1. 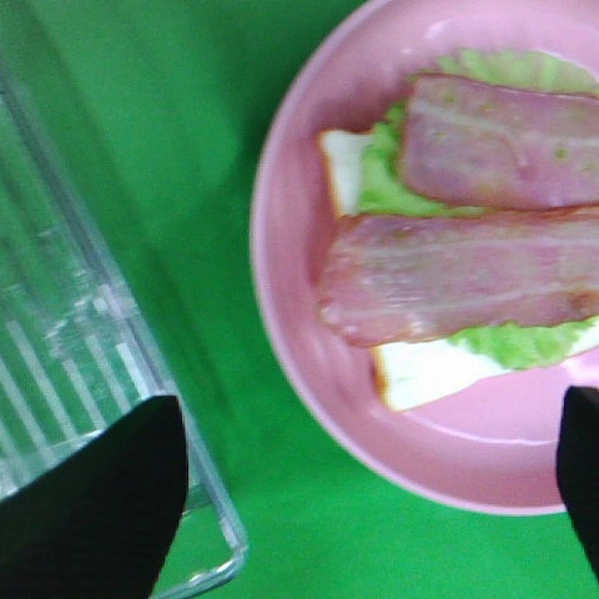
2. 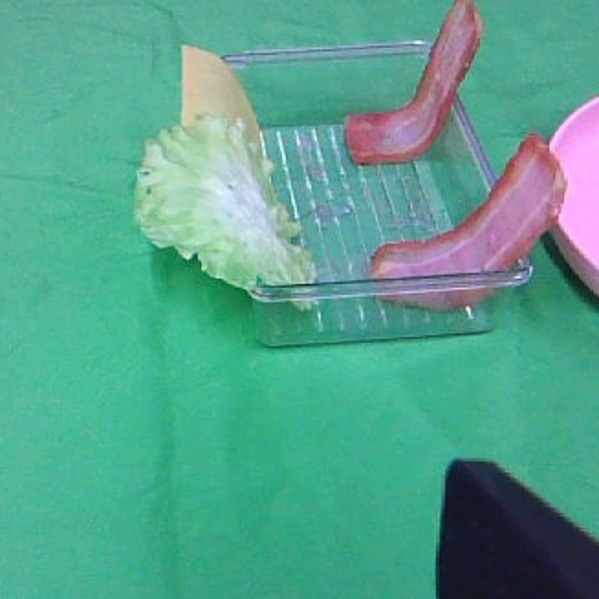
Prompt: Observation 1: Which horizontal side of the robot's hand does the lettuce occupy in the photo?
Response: right

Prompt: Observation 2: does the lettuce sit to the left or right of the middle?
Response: left

